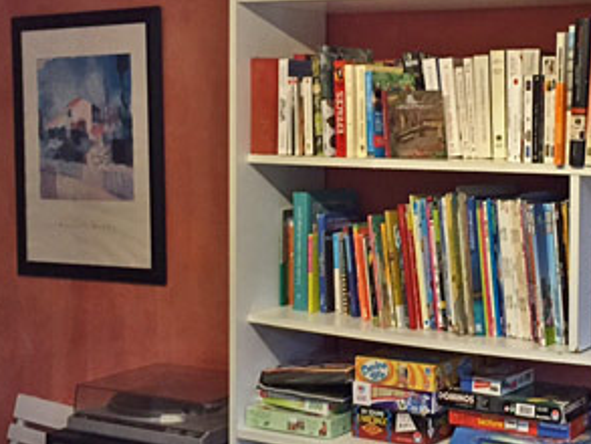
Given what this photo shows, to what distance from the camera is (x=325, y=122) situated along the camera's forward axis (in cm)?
317

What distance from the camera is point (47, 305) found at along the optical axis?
423cm

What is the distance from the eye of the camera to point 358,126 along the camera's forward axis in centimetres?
312

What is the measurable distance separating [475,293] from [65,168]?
167cm

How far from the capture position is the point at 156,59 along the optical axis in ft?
12.7

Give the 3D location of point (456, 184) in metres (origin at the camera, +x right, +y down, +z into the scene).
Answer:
(0.43, -0.10, 3.29)

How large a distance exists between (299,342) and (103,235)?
0.91 metres

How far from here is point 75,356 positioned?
417cm

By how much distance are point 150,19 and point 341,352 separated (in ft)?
3.94

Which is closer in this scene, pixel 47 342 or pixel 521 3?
pixel 521 3

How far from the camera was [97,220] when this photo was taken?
405 cm

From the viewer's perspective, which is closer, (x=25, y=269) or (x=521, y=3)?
(x=521, y=3)

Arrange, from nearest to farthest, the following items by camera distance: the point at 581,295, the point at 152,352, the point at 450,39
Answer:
the point at 581,295
the point at 450,39
the point at 152,352

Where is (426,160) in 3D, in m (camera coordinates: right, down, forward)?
(0.32, -0.15, 2.99)

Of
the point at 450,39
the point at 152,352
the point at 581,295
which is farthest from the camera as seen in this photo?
the point at 152,352

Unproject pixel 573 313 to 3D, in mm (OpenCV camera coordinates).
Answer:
(623, 206, 2758)

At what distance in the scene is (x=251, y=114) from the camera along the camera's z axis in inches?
129

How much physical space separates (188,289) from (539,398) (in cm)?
134

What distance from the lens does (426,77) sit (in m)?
3.03

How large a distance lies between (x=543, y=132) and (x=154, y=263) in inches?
60.4

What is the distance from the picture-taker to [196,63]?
149 inches

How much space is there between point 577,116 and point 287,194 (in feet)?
3.07

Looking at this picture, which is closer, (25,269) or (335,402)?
(335,402)
